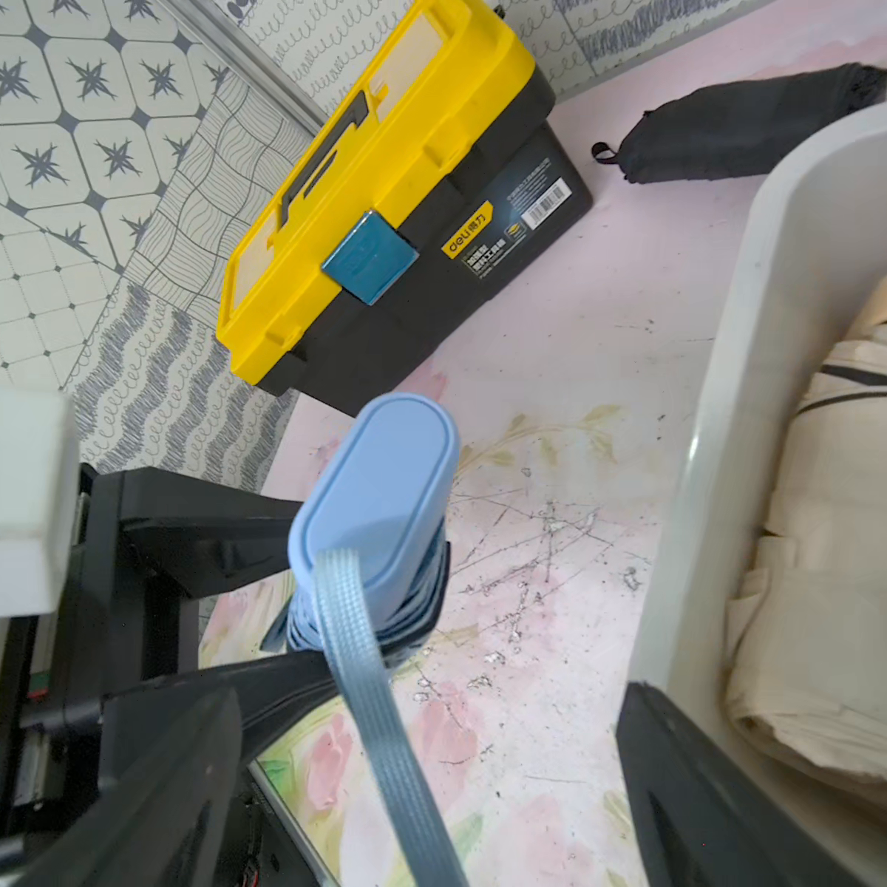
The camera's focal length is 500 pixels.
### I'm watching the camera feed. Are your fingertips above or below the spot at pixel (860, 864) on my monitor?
above

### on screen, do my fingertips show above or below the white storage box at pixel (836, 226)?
below

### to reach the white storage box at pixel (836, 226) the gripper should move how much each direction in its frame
right 0.150 metres, up 0.070 metres, forward 0.133 metres

